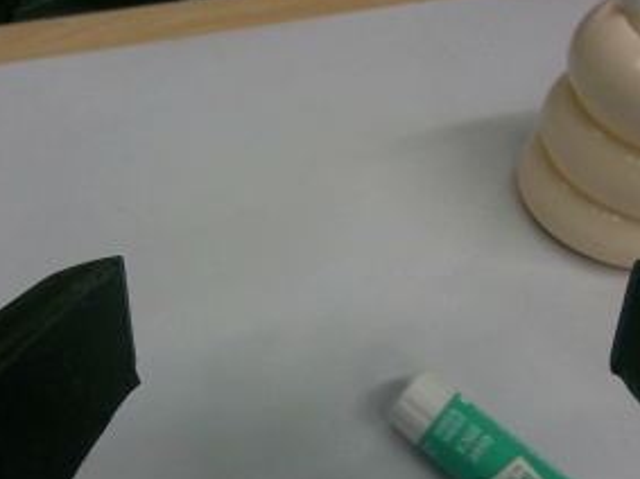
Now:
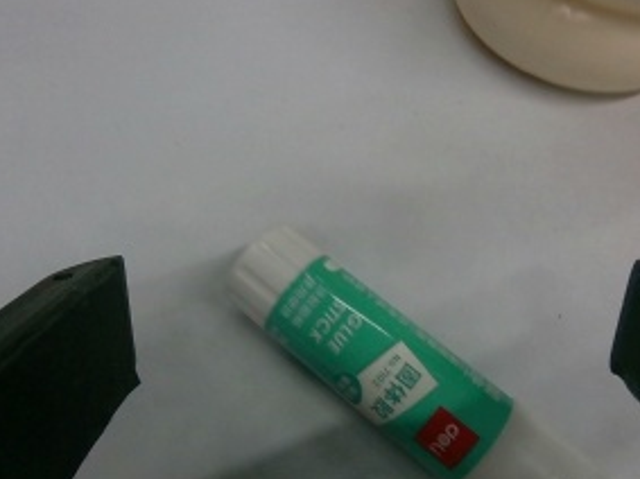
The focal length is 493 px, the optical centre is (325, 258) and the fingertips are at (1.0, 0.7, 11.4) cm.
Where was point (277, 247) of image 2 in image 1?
[428, 387]
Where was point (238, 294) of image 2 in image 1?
[401, 419]
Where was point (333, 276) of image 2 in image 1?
[467, 408]
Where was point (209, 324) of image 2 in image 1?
[371, 438]
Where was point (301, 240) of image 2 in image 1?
[442, 382]
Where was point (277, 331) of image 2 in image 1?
[429, 445]
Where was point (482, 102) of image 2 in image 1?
[551, 275]
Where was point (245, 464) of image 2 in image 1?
out of view
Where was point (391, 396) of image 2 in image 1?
out of view
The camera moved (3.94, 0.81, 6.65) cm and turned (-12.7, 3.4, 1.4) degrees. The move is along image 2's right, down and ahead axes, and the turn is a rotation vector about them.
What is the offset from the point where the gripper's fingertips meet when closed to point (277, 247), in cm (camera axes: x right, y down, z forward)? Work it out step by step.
In image 1: (428, 387)
Lens distortion: small
With the camera's turn undone = (428, 387) rotated by (12.7, -3.4, -1.4) degrees = (397, 272)
Parallax in x = 397 − 277 = 120 px
Pixels from centre = 397 − 325 = 72 px
Depth = (focal length × move right − pixels from centre × move ahead) / parallax = (493 × 3.94 − 72 × 6.65) / 120 = (1942.42 − 478.8) / 120 = 1463.62 / 120 = 12.2 cm
Right of the camera = (x − centre x) × depth / focal length = (277 − 325) × 12.2 / 493 = -1.2 cm
Down from the camera = (y − centre y) × depth / focal length = (247 − 258) × 12.2 / 493 = -0.3 cm
From the fingertips = (right, down, depth) − fingertips = (-1.2, -0.3, 12.2) − (1.0, 0.7, 11.4) = (-2.2, -1.0, 0.8) cm
Between the fingers? maybe
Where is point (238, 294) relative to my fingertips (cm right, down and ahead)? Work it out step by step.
In image 1: (401, 419)
Lens distortion: small
With the camera's turn undone = (401, 419) rotated by (12.7, -3.4, -1.4) degrees = (371, 302)
Parallax in x = 371 − 238 = 133 px
Pixels from centre = 371 − 325 = 46 px
Depth = (focal length × move right − pixels from centre × move ahead) / parallax = (493 × 3.94 − 46 × 6.65) / 133 = (1942.42 − 305.9) / 133 = 1636.52 / 133 = 12.3 cm
Right of the camera = (x − centre x) × depth / focal length = (238 − 325) × 12.3 / 493 = -2.2 cm
Down from the camera = (y − centre y) × depth / focal length = (294 − 258) × 12.3 / 493 = 0.9 cm
From the fingertips = (right, down, depth) − fingertips = (-2.2, 0.9, 12.3) − (1.0, 0.7, 11.4) = (-3.2, 0.2, 0.9) cm
Between the fingers? maybe
